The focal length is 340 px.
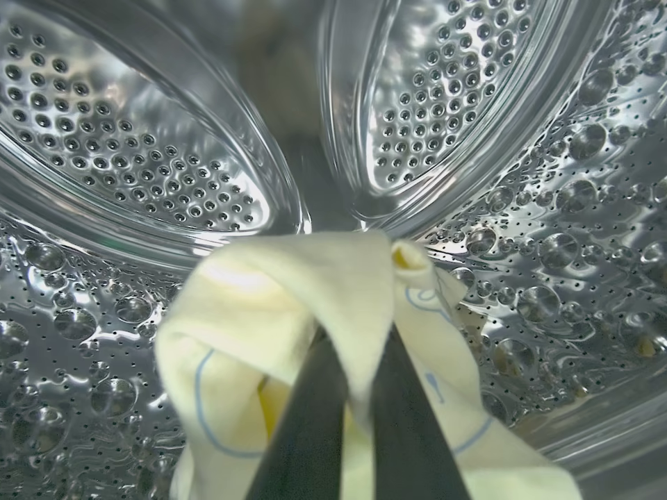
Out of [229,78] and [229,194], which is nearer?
[229,78]

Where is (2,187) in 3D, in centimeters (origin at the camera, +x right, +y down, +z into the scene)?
(-25.3, -4.8, 26.6)

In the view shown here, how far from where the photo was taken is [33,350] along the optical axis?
0.747 feet

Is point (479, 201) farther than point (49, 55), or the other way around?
point (479, 201)

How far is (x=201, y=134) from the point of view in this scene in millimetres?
279

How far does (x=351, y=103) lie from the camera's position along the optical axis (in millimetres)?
276

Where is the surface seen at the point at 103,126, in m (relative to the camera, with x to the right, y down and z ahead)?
(-0.177, -0.096, 0.269)

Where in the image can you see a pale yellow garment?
(301,305)

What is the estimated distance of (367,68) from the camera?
10.19 inches

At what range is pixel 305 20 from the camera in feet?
0.739

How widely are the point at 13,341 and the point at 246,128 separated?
21.2cm

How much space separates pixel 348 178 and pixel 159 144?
16.2 centimetres

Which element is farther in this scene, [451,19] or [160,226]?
[160,226]

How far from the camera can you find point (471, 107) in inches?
11.45

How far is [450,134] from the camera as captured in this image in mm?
305

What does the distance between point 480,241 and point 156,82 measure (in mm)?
282

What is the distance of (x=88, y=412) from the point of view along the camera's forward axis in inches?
8.82

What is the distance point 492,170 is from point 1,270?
38.8cm
